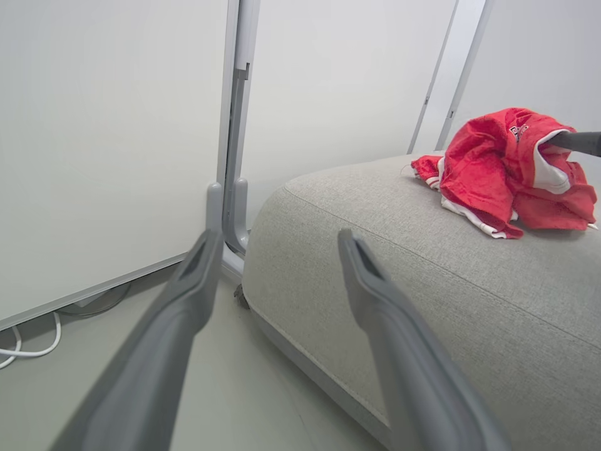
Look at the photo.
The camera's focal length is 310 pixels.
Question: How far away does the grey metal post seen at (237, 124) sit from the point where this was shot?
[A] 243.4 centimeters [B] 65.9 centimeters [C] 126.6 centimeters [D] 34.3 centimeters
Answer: B

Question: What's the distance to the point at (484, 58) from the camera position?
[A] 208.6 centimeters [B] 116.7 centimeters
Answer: B

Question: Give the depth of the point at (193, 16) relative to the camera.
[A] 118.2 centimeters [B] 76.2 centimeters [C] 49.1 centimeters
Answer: C

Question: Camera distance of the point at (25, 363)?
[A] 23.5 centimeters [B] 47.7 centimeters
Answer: B

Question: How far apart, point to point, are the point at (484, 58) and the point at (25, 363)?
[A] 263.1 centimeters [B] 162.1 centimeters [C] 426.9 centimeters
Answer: B

